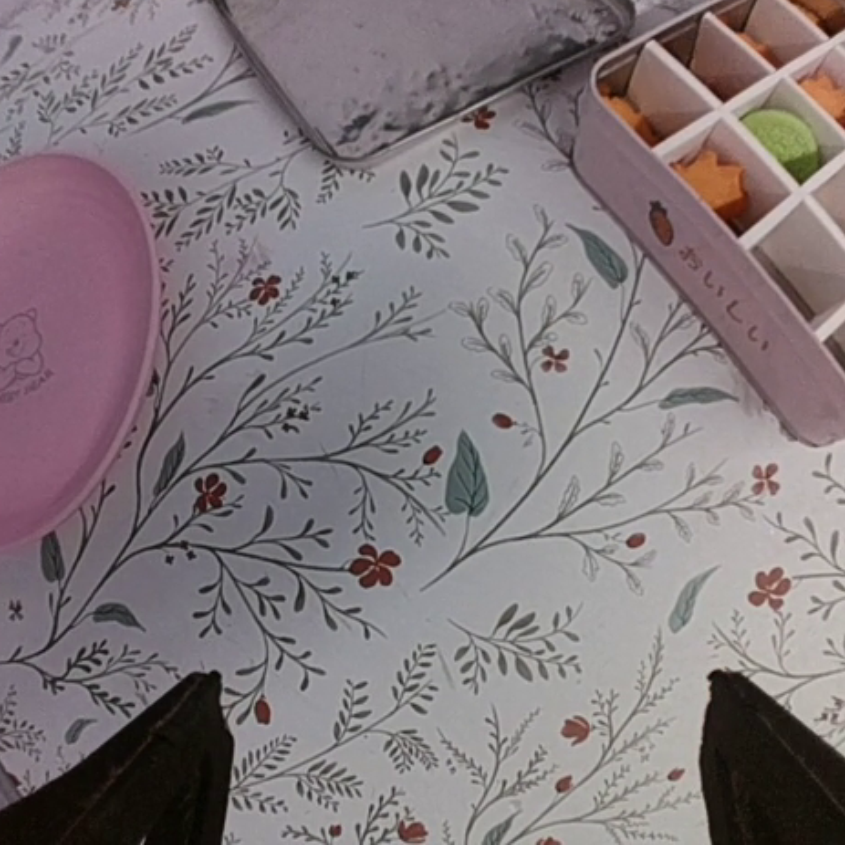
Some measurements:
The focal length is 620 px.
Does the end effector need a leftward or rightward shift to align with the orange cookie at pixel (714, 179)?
right
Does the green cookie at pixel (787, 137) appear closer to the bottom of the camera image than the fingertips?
no
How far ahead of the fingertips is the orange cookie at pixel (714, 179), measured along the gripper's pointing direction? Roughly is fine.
7 inches
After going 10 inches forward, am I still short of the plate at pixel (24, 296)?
no
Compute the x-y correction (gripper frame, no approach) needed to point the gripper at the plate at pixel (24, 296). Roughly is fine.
9 inches left / 1 inch up
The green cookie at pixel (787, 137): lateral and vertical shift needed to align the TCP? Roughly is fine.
5 inches right / 4 inches up
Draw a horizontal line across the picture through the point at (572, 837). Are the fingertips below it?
no
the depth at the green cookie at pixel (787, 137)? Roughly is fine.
9 inches
